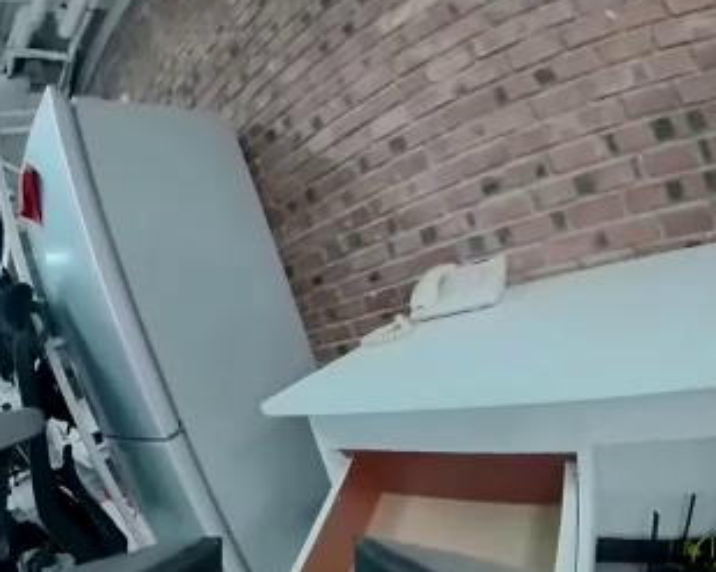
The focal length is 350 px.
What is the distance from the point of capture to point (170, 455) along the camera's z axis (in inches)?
22.56

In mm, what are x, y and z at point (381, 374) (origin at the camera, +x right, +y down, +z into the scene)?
(29, 103, 410)

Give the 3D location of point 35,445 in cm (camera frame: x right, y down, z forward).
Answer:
(-69.8, 31.7, 50.5)

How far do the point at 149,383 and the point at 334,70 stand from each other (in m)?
0.898

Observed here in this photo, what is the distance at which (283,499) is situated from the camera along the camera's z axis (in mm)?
773

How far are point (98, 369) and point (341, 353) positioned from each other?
690 mm

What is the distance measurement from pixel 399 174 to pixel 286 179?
14.09 inches

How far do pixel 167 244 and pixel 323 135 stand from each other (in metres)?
0.511

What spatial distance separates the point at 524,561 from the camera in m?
0.306

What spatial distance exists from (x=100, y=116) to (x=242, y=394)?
29.52 inches

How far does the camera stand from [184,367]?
66.9 centimetres

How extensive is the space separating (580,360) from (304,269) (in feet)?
2.896

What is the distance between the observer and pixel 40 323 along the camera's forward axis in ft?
2.392

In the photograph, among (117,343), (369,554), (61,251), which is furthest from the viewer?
(61,251)

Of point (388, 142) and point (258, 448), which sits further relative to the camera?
point (388, 142)

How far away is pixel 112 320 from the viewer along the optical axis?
577mm

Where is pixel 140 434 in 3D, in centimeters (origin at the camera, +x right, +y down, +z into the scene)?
(-48.0, 31.5, 62.7)

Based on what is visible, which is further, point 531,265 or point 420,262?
point 420,262

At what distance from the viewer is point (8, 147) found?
2.955ft

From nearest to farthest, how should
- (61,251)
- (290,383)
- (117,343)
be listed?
(117,343), (61,251), (290,383)

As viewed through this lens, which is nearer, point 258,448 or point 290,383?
point 258,448

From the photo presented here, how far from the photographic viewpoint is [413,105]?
0.831 m

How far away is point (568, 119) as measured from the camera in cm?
67.8
